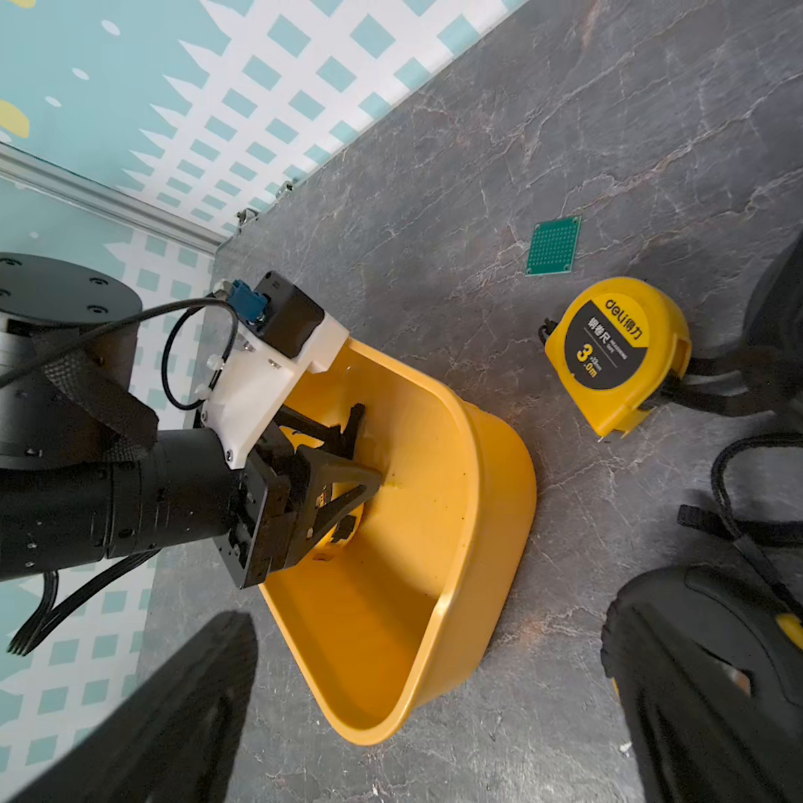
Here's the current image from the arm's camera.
| TCP delta to the yellow plastic tape measure | Right 77 millimeters, up 19 millimeters, forward 115 millimeters. |
| TCP delta to the small green card | Right 66 millimeters, up 37 millimeters, forward 198 millimeters. |
